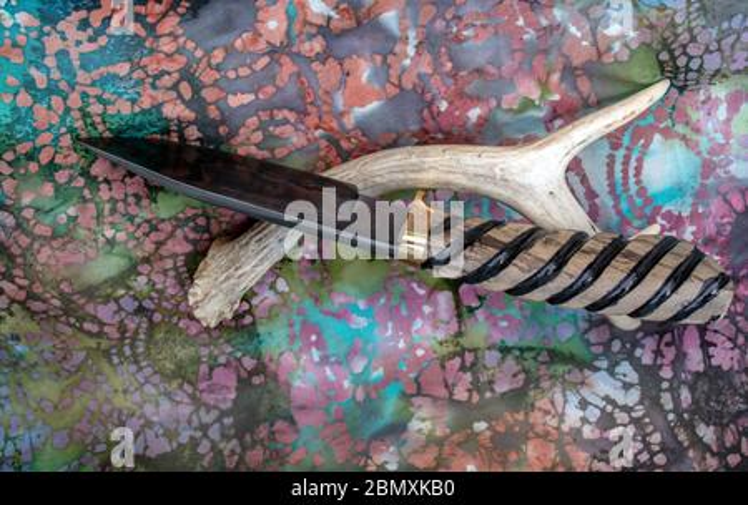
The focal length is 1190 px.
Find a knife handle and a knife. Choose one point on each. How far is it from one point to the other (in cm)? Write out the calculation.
Knife handle: at (595, 271), depth: about 47.6 cm
Knife: at (477, 243), depth: about 48.5 cm
Offset across the image: about 4.8 cm
Depth offset = 48.5 - 47.6 = 0.9 cm
Straight-line distance = sqrt(offset across the image^2 + depth offset^2) = sqrt(4.8^2 + 0.9^2) = 4.9 cm
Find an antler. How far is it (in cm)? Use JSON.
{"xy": [431, 170], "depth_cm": 51.1}
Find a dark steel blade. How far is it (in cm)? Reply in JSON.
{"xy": [238, 185], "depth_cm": 49.4}
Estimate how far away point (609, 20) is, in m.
0.508
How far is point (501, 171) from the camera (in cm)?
50.9
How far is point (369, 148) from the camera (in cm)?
52.4
